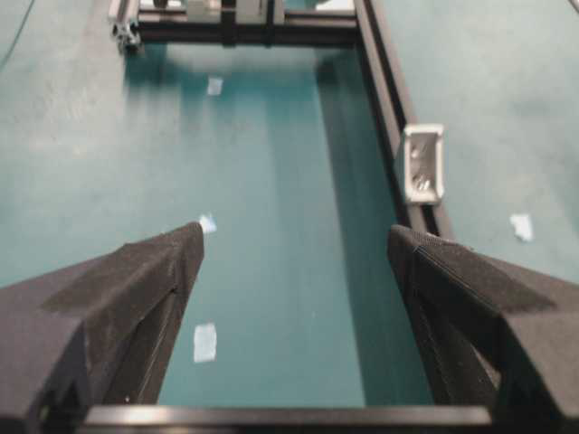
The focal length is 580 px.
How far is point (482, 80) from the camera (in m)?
0.414
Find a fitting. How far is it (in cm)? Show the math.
Pixel: (424, 163)
Edges: (419, 124), (419, 203)
Span in the image = 203 − 124 = 79 px
Actual span ≈ 3.9 cm
Depth = focal length × actual span / span in the image = 580 × 3.9 / 79 = 28.6 cm
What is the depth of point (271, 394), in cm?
25.6
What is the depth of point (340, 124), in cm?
37.5
